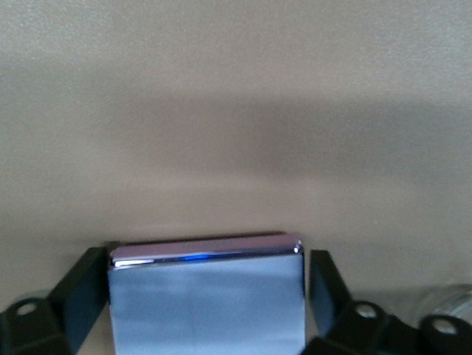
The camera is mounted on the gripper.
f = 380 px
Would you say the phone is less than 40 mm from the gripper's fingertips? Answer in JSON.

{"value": true}

